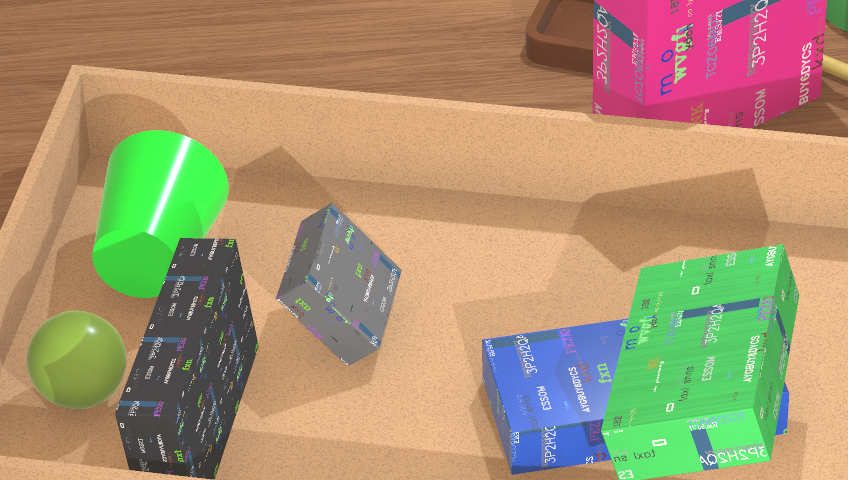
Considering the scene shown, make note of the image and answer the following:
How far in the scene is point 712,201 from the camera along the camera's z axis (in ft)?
7.612

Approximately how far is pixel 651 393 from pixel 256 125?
0.434 m

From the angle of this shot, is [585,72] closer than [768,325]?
No

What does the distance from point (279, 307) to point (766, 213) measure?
13.53 inches

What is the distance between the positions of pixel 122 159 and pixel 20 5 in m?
0.313

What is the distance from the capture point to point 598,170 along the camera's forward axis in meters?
2.321

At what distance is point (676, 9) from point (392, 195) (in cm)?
24.0

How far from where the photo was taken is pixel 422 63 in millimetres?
2474

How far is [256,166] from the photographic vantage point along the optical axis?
237.5cm

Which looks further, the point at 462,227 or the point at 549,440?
the point at 462,227

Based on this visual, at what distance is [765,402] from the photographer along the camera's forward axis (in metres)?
2.029

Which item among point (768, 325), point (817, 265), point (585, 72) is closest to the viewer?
point (768, 325)

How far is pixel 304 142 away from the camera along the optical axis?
2.353m

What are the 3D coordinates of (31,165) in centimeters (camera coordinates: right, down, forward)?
(-26.5, -5.0, 227.2)

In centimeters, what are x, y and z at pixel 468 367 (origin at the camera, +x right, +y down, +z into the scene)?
(2.9, 8.4, 221.4)

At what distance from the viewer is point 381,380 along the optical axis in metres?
2.206

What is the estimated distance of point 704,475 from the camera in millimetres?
2131

